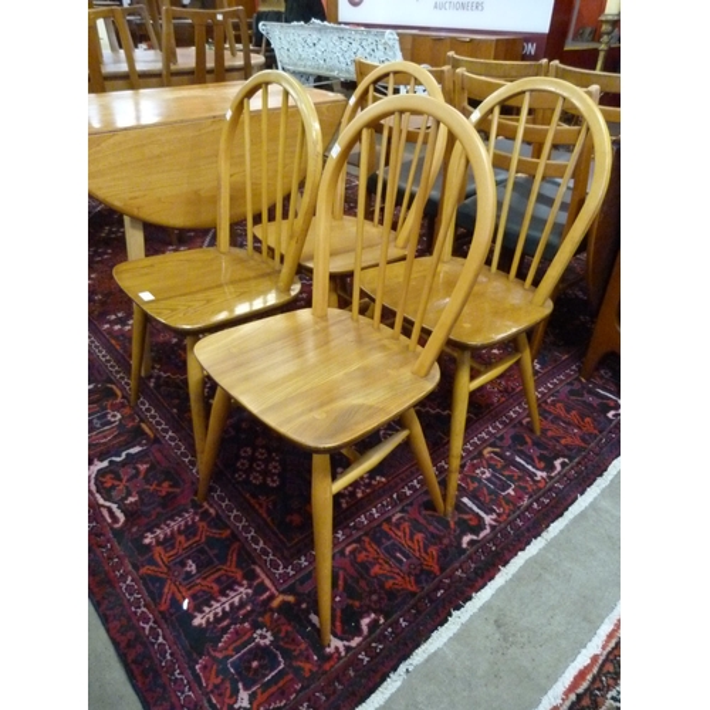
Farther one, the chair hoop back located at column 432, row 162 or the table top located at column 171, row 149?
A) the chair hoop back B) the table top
B
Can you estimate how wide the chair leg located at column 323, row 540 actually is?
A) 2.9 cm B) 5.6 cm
A
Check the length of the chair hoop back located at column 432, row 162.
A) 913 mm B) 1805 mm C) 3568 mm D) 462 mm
D
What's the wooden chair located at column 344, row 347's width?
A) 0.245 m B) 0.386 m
B
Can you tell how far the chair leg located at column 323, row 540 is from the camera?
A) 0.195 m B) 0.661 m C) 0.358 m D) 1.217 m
D
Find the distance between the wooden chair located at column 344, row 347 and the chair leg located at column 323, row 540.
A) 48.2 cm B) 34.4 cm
B
